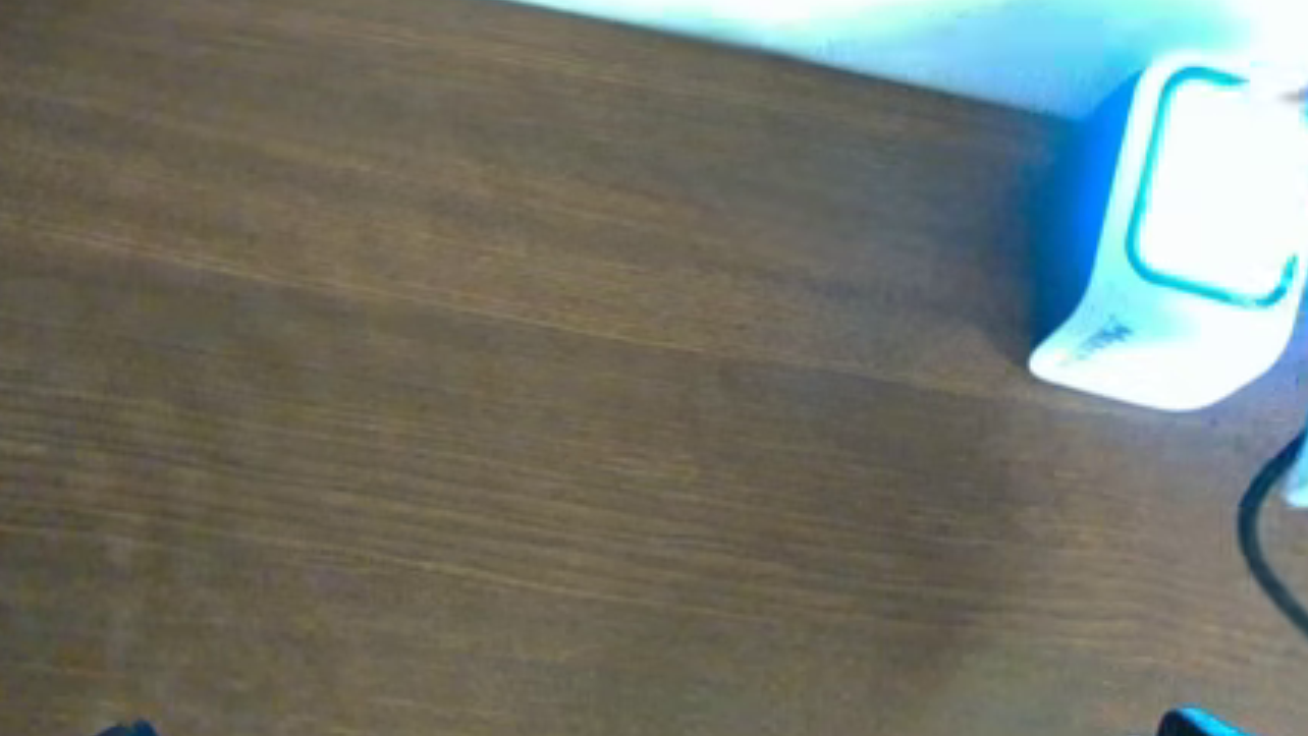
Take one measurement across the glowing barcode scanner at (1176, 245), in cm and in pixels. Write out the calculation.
Real size ~ 13.7 cm
Edges: (1136, 401), (1222, 70)
Size in pixels = sqrt((1222 - 1136)**2 + (401 - 70)**2) = 342 px
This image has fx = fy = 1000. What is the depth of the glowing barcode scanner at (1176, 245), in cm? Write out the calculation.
Distance = focal length * real size / size in pixels = 1000 * 13.7 / 342 = 40.1 cm
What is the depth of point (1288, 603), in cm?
42.6
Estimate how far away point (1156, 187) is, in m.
0.383
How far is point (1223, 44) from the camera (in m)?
0.422
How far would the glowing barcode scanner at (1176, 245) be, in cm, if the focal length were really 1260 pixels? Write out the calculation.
Distance = focal length * real size / size in pixels = 1260 * 13.7 / 342 = 50.5 cm
